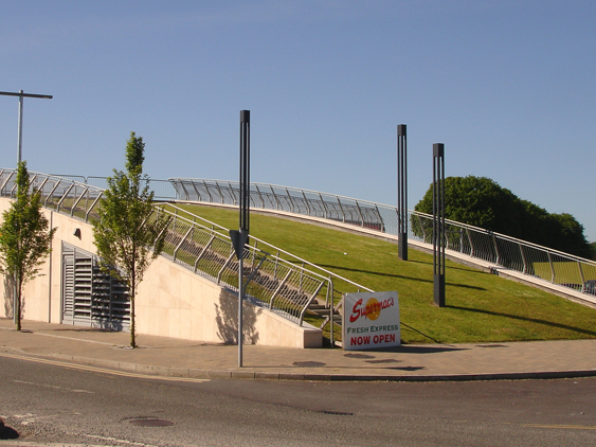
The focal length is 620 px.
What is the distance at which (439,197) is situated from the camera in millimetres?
21279

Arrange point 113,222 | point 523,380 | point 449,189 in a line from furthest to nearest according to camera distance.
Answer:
point 449,189
point 113,222
point 523,380

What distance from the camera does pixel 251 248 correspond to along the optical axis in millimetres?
18051

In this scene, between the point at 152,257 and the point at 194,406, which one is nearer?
the point at 194,406

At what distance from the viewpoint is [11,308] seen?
26.5 meters

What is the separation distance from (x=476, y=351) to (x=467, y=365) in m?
2.30

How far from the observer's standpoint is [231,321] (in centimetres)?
1691

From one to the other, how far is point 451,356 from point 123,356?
749 cm

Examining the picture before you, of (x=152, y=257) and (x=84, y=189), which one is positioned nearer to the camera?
(x=152, y=257)

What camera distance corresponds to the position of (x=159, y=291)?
64.1 feet

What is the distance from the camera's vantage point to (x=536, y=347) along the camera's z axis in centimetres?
1562

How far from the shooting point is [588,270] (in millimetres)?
22015

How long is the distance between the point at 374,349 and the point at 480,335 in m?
3.61

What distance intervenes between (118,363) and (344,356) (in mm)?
4961

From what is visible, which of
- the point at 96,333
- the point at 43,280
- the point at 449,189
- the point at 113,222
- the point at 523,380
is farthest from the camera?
the point at 449,189

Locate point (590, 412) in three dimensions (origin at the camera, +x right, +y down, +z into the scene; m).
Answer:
(4.24, 2.74, 8.99)

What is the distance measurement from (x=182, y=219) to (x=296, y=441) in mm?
13870

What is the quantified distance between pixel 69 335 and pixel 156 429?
1308 centimetres

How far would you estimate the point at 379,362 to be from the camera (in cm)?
1312

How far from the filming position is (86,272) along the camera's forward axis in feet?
74.5

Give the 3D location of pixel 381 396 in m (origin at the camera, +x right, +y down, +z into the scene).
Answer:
(1.36, 2.82, 10.08)

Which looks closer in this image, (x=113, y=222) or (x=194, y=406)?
(x=194, y=406)

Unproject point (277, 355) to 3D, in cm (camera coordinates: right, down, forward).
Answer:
(-46, 300, 1408)
